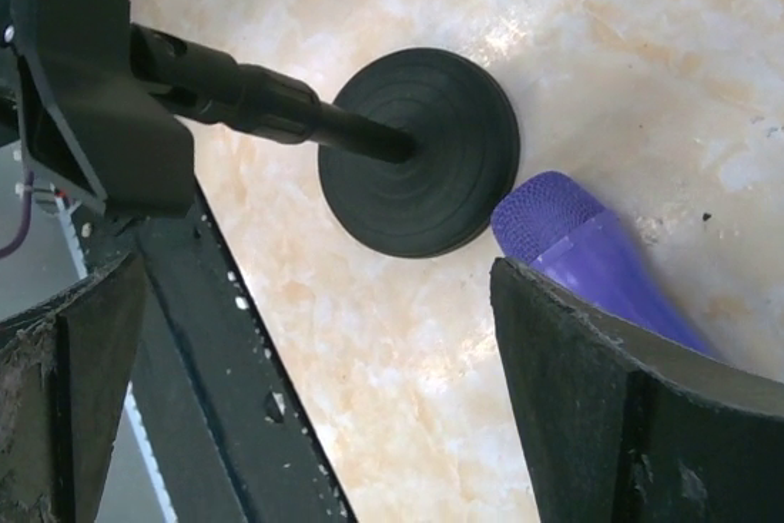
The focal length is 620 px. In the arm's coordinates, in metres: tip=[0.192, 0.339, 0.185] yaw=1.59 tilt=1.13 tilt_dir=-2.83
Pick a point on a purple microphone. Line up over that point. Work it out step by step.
Purple microphone: at (558, 230)
Spot straight below the gripper: (513, 283)
Gap right in the image ≈ 0.031 m
Gap up in the image ≈ 0.018 m
Image right, in the arm's axes = (cos(yaw), sin(yaw)) = (cos(1.59), sin(1.59)) = (-0.019, 1.000)
Image up, in the arm's axes = (-sin(yaw), cos(yaw)) = (-1.000, -0.019)
Move = gap right × image right + gap up × image up = 0.031 × (-0.019, 1.000) + 0.018 × (-1.000, -0.019) = (-0.019, 0.031) m
Target = tip + move = (0.192, 0.339) + (-0.019, 0.031) = (0.173, 0.370) m
Length of the move = √((-0.019)² + 0.031²) = 0.036 m
Lined up to begin with (within 0.02 m)? 0.036 ≥ 0.02, so no
